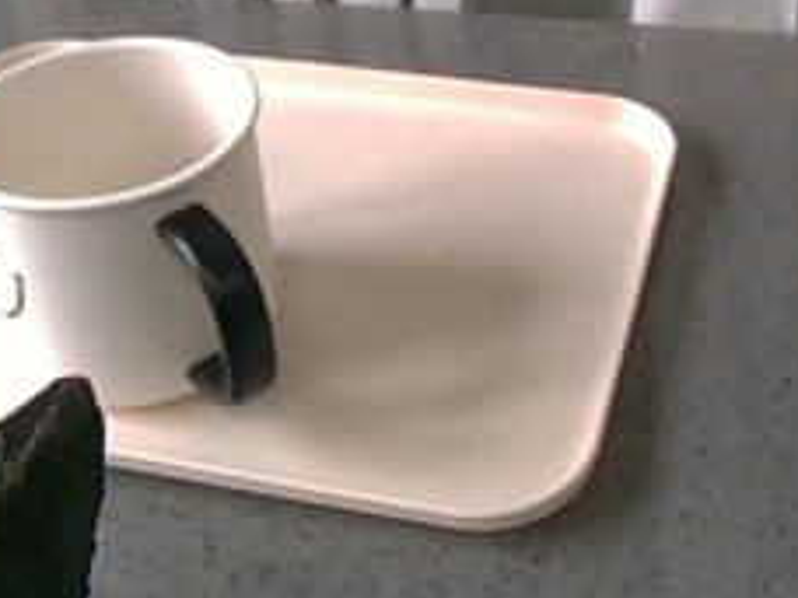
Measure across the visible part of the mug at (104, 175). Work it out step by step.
Physical span ≈ 11.7 cm
Edge pixels: (91, 44), (128, 406)
Apparent span = sqrt((128 - 91)^2 + (406 - 44)^2) = 364 px
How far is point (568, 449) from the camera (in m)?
0.420
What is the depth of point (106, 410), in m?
0.436
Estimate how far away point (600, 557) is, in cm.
38.9
